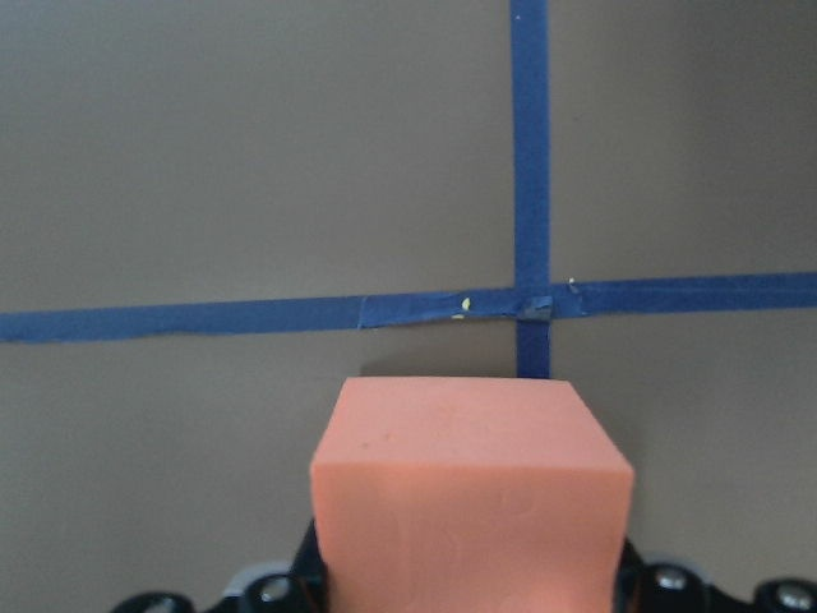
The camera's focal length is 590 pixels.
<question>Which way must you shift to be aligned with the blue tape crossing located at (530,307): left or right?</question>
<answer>Right.</answer>
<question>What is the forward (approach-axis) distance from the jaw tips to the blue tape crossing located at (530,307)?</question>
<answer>0.015 m.</answer>
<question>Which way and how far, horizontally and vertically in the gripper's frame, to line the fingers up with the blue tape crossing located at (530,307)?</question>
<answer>0.022 m right, 0.057 m up.</answer>
